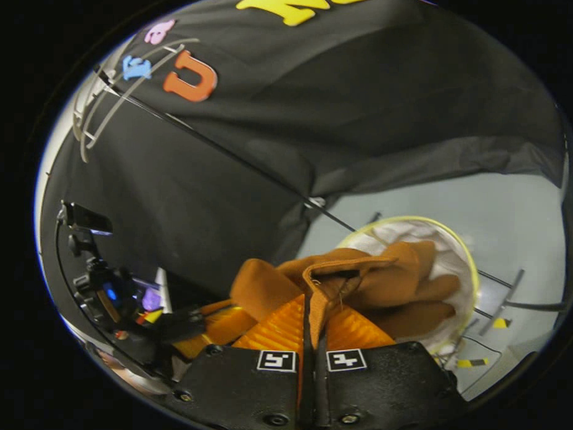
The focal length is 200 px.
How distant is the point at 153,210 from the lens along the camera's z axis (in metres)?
1.061

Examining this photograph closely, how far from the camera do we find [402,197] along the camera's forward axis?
766mm

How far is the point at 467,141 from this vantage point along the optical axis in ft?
1.562

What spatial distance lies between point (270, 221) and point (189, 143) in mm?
724

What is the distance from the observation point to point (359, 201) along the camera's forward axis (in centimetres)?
94.4

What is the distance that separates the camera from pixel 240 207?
1159 millimetres

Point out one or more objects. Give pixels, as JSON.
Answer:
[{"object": "hamper", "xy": [474, 272]}, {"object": "garment", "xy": [384, 277]}]

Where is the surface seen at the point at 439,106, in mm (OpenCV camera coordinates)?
(512, -450, 429)

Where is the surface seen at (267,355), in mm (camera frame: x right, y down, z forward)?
(-11, 68, 64)

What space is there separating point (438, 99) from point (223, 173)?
103.1 cm

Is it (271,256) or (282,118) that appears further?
(271,256)

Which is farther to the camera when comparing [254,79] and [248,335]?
[254,79]

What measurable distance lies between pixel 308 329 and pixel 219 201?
3.630ft

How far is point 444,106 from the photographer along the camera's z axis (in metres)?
0.417

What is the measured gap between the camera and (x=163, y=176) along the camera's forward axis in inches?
36.61

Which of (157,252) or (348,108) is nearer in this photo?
(348,108)

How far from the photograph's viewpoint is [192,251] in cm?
116.2

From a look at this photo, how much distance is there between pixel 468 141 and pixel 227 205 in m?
1.279
